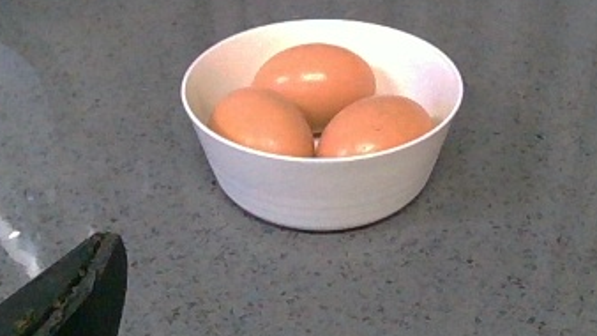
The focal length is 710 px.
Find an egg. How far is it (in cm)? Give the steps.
Location: (378, 124)
Opposite edges: (320, 137), (424, 111)
Size in pixels = √((424 - 320)² + (137 - 111)²) = 107 px
Real size ≈ 4.4 cm
Distance from the camera = focal length · real size / size in pixels = 710 · 4.4 / 107 = 29.2 cm
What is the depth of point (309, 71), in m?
0.32
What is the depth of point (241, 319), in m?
0.25
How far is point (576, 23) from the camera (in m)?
0.47
